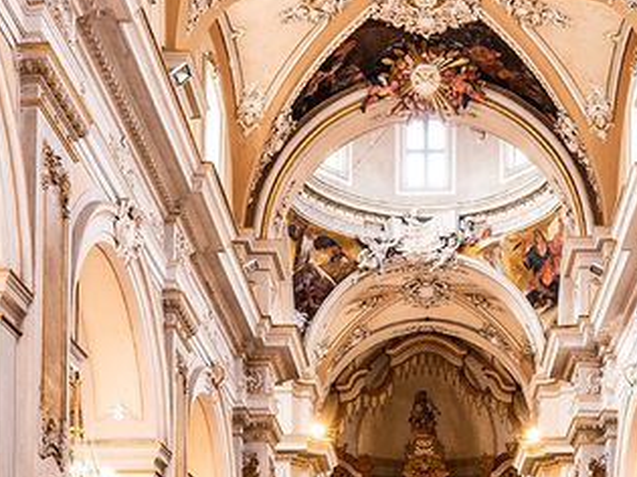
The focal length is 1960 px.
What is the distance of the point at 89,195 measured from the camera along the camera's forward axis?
51.0 feet

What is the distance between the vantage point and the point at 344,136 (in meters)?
27.5

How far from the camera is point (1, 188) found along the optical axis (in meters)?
12.5

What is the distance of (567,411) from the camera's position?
33472 mm

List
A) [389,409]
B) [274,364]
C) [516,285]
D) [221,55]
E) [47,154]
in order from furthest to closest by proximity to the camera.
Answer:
[389,409]
[516,285]
[274,364]
[221,55]
[47,154]

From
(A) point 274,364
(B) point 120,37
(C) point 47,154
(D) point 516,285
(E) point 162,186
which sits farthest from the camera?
(D) point 516,285

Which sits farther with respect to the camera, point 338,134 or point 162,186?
point 338,134

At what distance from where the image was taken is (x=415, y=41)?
2607 centimetres

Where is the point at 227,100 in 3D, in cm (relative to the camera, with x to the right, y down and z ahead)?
(-113, -172, 2468)

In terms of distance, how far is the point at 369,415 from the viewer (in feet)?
156

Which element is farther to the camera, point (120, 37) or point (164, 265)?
point (164, 265)

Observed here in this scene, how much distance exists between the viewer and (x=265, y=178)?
26448mm

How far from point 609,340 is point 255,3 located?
22.6ft

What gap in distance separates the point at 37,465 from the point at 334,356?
28.5 meters

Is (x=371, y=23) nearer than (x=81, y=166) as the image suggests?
No

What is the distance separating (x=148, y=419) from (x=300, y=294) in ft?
51.1

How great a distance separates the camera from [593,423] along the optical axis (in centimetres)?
2763

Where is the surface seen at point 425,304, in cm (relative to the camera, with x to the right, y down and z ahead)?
(214, 131, 3923)

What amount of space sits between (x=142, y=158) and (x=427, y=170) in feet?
57.9

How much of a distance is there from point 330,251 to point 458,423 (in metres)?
14.1

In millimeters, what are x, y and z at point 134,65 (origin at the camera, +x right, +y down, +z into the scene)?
(-1542, -1450, 16686)

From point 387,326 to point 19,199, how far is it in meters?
30.2

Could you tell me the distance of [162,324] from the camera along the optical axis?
774 inches
